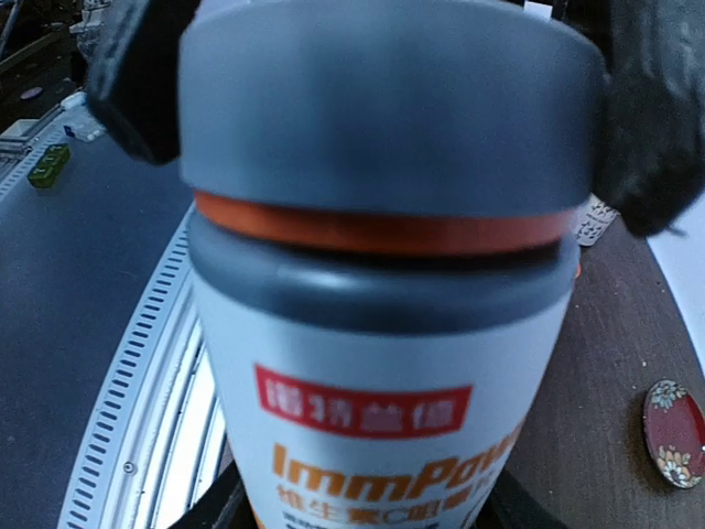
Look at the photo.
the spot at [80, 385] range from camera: 27.5 centimetres
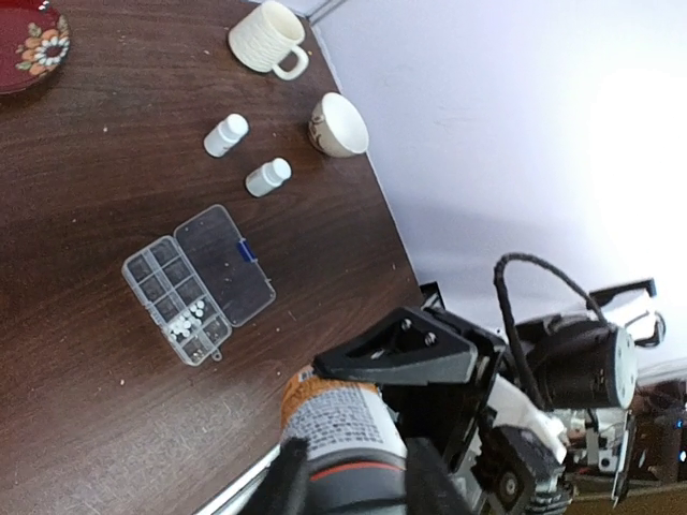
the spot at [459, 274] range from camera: 77.0 centimetres
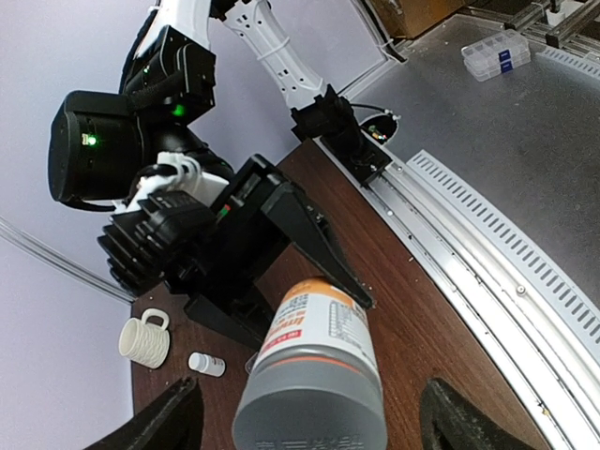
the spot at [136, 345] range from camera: 56.2 centimetres
